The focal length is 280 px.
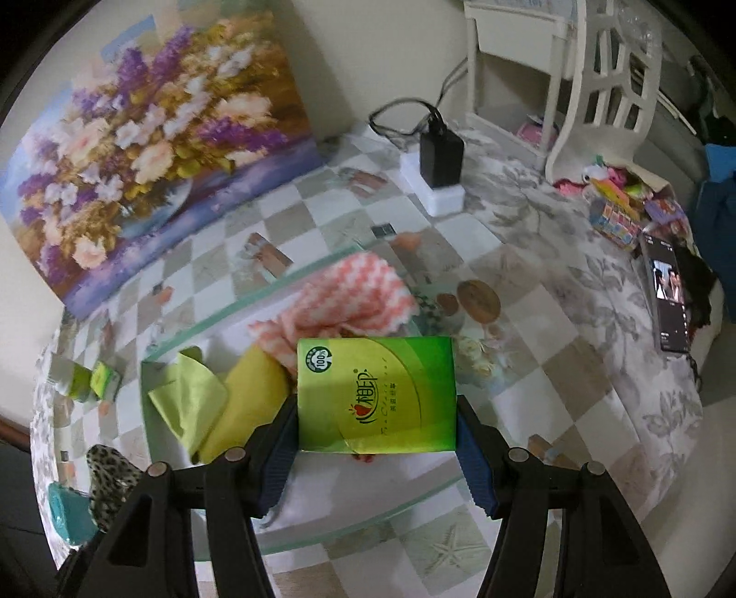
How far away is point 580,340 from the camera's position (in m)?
0.232

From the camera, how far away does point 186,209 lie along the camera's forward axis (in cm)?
35.0

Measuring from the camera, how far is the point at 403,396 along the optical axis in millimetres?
105

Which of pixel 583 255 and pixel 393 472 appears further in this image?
pixel 583 255

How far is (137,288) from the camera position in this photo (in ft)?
1.142

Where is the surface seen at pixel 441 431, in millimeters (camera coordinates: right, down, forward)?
(27, 41, 102)

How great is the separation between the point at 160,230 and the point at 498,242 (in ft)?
1.643

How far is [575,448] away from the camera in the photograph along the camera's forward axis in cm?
19.0

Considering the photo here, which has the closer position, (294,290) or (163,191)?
(294,290)

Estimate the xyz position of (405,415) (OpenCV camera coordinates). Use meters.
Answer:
(0.012, 0.035, 0.104)

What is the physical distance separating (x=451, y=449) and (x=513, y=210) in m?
0.335

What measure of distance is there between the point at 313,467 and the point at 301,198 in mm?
341

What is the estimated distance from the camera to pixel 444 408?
10.4cm

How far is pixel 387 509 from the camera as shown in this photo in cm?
19.1

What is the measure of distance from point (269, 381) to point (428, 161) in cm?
28.1

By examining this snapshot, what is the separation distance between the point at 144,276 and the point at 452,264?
18.76 inches

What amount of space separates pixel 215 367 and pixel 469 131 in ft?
1.863

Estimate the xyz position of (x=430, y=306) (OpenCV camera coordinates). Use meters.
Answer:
(0.056, -0.018, 0.271)

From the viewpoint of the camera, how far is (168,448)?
22.7 centimetres

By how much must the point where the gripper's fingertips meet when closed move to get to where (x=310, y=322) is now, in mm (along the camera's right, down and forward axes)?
(-50, -38, 88)

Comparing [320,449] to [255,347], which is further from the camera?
[255,347]

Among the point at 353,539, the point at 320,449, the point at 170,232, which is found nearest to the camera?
the point at 320,449

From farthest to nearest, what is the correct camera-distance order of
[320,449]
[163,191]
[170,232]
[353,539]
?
[170,232] → [163,191] → [353,539] → [320,449]

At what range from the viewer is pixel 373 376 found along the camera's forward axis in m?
0.107

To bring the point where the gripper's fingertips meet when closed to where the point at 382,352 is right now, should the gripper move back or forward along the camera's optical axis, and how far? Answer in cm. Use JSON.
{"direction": "back", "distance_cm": 1.9}

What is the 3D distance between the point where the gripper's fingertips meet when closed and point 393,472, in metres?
0.113

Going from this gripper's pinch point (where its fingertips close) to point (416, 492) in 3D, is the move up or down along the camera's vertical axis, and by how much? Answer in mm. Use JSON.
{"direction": "down", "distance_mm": 98}
